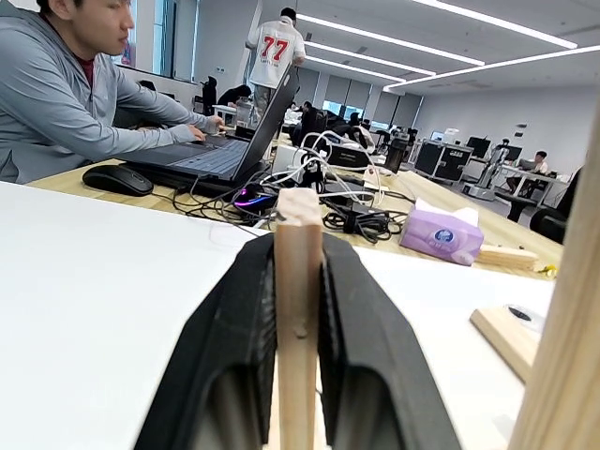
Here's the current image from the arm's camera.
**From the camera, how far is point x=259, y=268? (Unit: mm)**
Seen from the camera, point x=259, y=268 lies at a depth of 72 mm.

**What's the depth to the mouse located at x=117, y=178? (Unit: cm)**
Relative to the camera, the mouse located at x=117, y=178 sits at a depth of 47.9 cm.

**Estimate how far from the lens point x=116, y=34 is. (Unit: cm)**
Point x=116, y=34 appears at a camera distance of 77.0 cm.

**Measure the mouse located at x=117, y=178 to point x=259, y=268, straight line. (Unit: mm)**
The distance separating the mouse located at x=117, y=178 and point x=259, y=268 is roughly 511 mm.

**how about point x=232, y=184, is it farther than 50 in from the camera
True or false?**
false

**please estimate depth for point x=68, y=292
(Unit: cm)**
Seen from the camera, point x=68, y=292 lies at a depth of 24.9 cm.

